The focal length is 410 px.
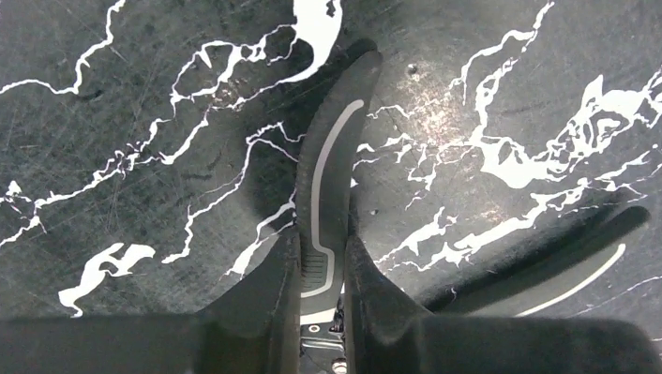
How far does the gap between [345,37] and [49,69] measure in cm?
8.6

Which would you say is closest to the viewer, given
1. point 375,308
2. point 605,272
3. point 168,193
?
point 375,308

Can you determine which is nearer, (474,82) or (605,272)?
(474,82)

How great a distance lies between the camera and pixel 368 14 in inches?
4.36

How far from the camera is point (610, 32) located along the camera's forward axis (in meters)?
0.12

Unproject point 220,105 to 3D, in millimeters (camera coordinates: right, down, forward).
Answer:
(-33, -25, 123)

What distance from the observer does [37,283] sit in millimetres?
159

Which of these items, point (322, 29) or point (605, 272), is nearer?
point (322, 29)

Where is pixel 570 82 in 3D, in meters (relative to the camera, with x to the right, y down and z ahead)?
(0.072, -0.031, 0.122)

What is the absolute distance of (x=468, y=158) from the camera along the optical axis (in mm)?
134

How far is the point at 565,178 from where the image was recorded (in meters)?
0.14

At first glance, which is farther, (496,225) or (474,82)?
(496,225)

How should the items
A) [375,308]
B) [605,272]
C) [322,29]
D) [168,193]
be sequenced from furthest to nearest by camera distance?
[605,272] > [168,193] > [322,29] > [375,308]

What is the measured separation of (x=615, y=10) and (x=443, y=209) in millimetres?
76

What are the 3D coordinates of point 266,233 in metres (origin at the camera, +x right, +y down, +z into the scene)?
(-0.023, 0.017, 0.148)

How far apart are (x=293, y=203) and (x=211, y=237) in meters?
0.03

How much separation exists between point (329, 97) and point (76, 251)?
113mm

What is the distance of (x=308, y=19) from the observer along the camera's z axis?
111 mm

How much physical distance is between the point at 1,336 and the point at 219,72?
9.7 centimetres

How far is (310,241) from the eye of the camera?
137 millimetres

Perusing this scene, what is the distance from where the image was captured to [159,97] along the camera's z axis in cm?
12.1

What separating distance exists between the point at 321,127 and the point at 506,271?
0.316ft

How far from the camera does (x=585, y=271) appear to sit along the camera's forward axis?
0.487ft
